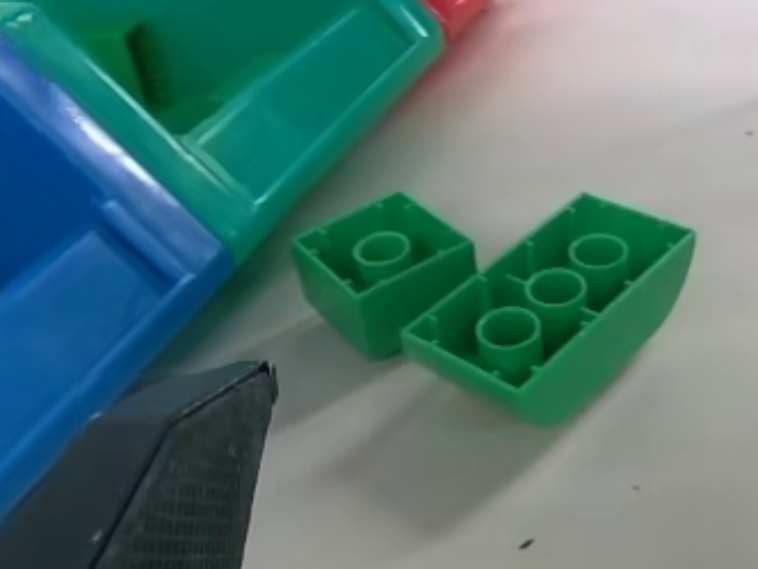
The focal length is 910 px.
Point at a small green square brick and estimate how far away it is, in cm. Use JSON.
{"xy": [386, 259], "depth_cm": 21.2}
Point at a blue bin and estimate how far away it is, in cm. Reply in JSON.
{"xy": [113, 263], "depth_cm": 17.6}
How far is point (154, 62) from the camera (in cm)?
30.2
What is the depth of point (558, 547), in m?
0.162
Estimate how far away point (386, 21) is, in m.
0.261
